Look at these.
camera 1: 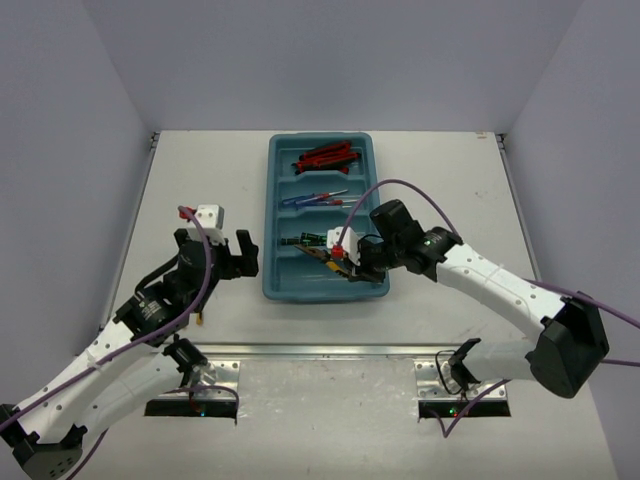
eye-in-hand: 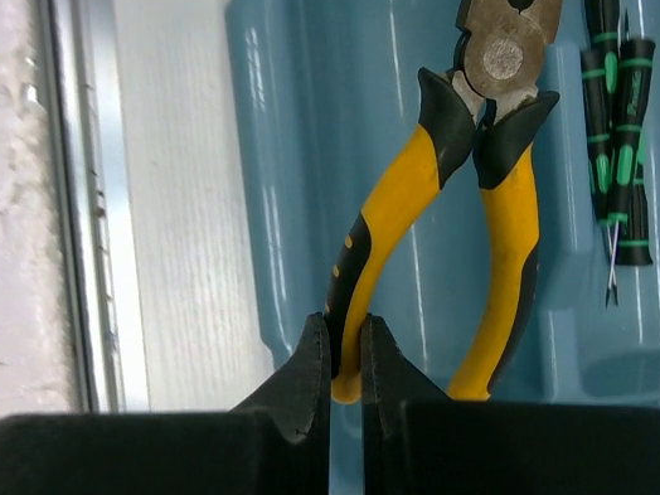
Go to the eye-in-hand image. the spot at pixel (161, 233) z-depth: 11.1in
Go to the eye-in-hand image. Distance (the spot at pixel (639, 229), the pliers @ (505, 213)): 7.7in
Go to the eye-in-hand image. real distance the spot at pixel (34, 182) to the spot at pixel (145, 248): 2.7in
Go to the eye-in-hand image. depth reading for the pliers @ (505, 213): 4.8in
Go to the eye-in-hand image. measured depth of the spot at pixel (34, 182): 10.8in
